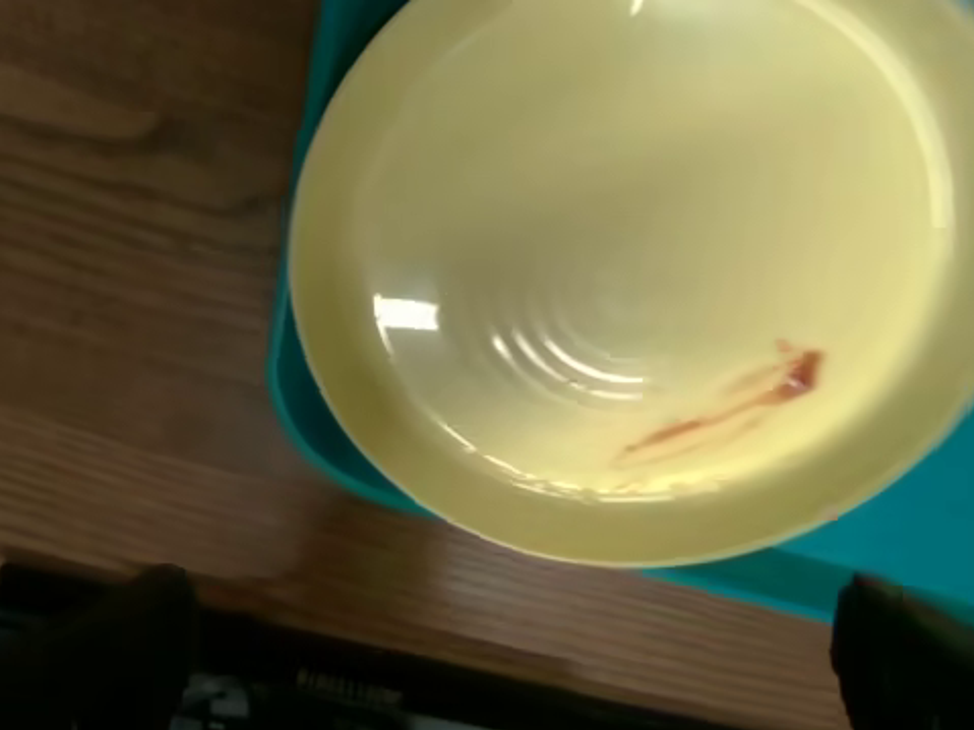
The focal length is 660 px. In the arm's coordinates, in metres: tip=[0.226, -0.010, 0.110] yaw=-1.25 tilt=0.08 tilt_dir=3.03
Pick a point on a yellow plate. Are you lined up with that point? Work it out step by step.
Yellow plate: pixel (667, 230)
Spot straight below the gripper: (526, 295)
Offset right in the image ≈ 0.038 m
Offset up in the image ≈ 0.020 m
Image right, in the arm's axes = (cos(yaw), sin(yaw)) = (cos(-1.25), sin(-1.25)) = (0.315, -0.949)
Image up, in the arm's axes = (-sin(yaw), cos(yaw)) = (0.949, 0.315)
Move = offset right * image right + offset up * image up = 0.038 * (0.315, -0.949) + 0.020 * (0.949, 0.315) = (0.031, -0.030) m
Target = tip + move = (0.226, -0.010) + (0.031, -0.030) = (0.257, -0.040) m
Length of the move = sqrt(0.031^2 + (-0.030)^2) = 0.043 m
Lined up (within 0.02 m)? 0.043 >= 0.02, so no
